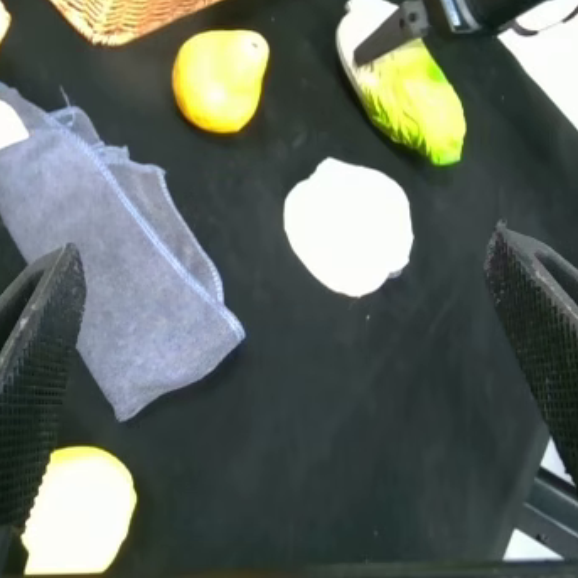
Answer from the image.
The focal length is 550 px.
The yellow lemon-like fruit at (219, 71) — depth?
38.6 centimeters
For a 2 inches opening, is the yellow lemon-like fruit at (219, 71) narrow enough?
no
